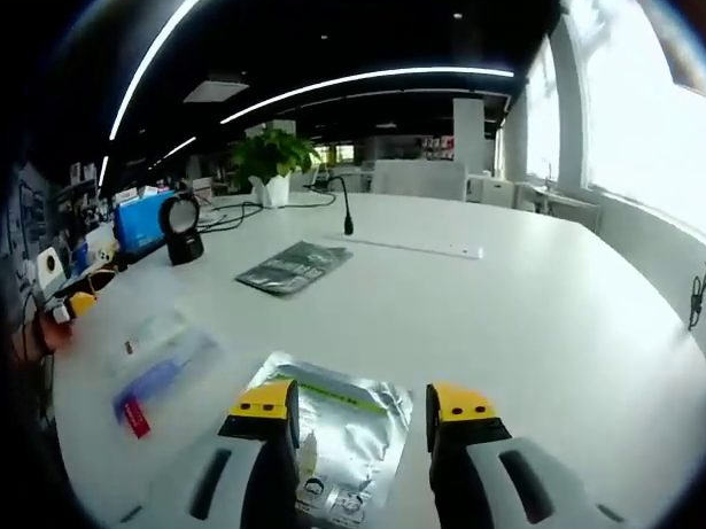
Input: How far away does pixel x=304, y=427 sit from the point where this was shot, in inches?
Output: Around 5.0in.
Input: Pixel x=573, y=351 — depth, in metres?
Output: Around 0.153m.
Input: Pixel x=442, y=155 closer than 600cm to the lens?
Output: Yes.
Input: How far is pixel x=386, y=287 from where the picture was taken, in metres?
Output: Depth: 0.295m.
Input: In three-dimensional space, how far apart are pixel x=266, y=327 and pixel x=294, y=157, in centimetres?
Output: I get 73.7cm.
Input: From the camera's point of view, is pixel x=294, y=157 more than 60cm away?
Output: Yes.
